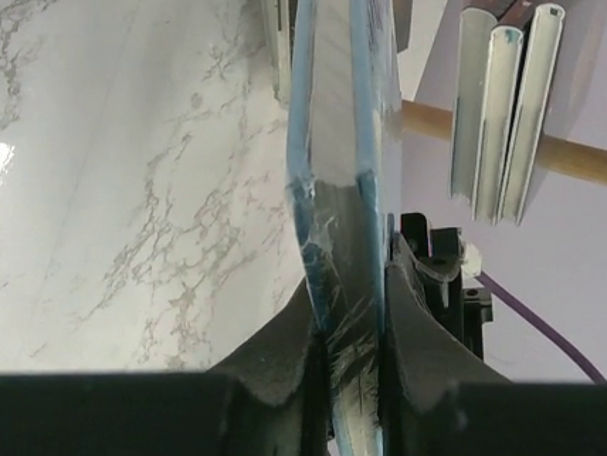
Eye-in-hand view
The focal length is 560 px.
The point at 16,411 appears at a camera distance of 1.4 in.
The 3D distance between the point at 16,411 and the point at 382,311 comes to 2.8 in.
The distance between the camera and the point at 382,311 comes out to 4.0 in.
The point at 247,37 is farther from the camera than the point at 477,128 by 4.3 in.
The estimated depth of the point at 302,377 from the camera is 3.1 in.
